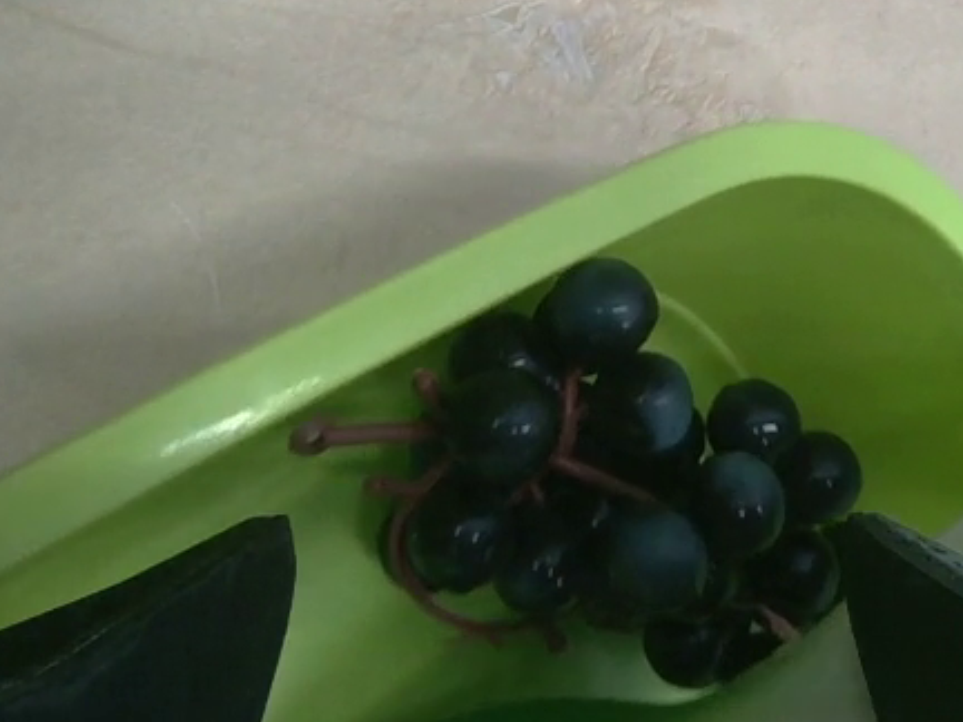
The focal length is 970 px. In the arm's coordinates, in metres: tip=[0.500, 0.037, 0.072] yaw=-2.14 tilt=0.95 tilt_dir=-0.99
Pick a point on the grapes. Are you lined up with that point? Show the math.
Grapes: at (598, 469)
Spot straight below the gripper: (454, 501)
Gap right in the image ≈ 0.027 m
Gap up in the image ≈ 0.006 m
Image right, in the arm's axes = (cos(yaw), sin(yaw)) = (cos(-2.14), sin(-2.14)) = (-0.539, -0.842)
Image up, in the arm's axes = (-sin(yaw), cos(yaw)) = (0.842, -0.539)
Move = gap right × image right + gap up × image up = 0.027 × (-0.539, -0.842) + 0.006 × (0.842, -0.539) = (-0.010, -0.026) m
Goal = tip + move = (0.500, 0.037) + (-0.010, -0.026) = (0.490, 0.011) m
Length of the move = √((-0.010)² + (-0.026)²) = 0.028 m
Lined up (within 0.02 m)? 0.028 ≥ 0.02, so no
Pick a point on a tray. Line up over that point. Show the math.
Tray: at (174, 413)
Spot straight below the gripper: (454, 501)
Gap right in the image ≈ -0.057 m
Gap up in the image ≈ 0.019 m
Image right, in the arm's axes = (cos(yaw), sin(yaw)) = (cos(-2.14), sin(-2.14)) = (-0.539, -0.842)
Image up, in the arm's axes = (-sin(yaw), cos(yaw)) = (0.842, -0.539)
Move = gap right × image right + gap up × image up = -0.057 × (-0.539, -0.842) + 0.019 × (0.842, -0.539) = (0.047, 0.038) m
Goal = tip + move = (0.500, 0.037) + (0.047, 0.038) = (0.547, 0.075) m
Length of the move = √(0.047² + 0.038²) = 0.060 m
Lined up already (within 0.02 m)? 0.060 ≥ 0.02, so no
